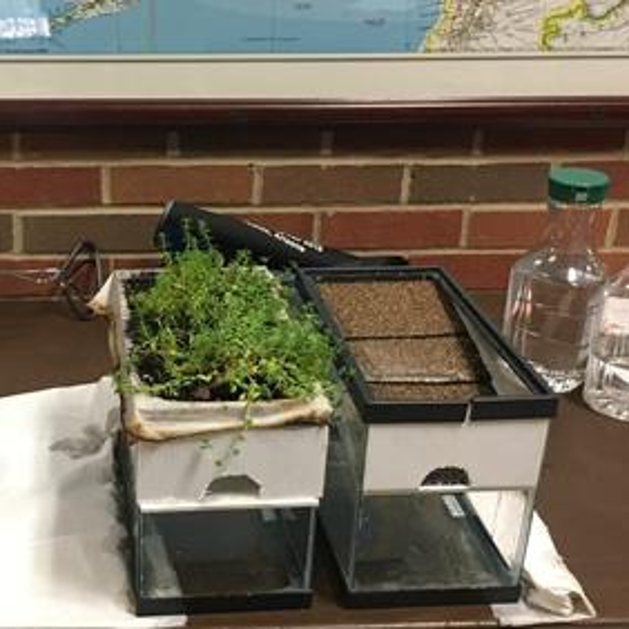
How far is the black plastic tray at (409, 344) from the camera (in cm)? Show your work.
Endpoints: (297, 274), (554, 414)
Actual span ≈ 24.1 cm
Span in the image = √((554 - 297)² + (414 - 274)²) = 293 px
Focal length ≈ 1110 px
Distance from the camera = focal length · actual span / span in the image = 1110 · 24.1 / 293 = 91.3 cm
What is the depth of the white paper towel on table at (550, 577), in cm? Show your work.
Endpoints: (535, 514), (535, 625)
Actual span ≈ 9.7 cm
Span in the image = 625 - 514 = 111 px
Distance from the camera = focal length · actual span / span in the image = 1110 · 9.7 / 111 = 97.0 cm
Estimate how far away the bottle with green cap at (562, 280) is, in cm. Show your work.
Endpoints: (600, 169), (549, 386)
Actual span ≈ 28.4 cm
Span in the image = √((600 - 549)² + (386 - 169)²) = 223 px
Distance from the camera = focal length · actual span / span in the image = 1110 · 28.4 / 223 = 141.4 cm
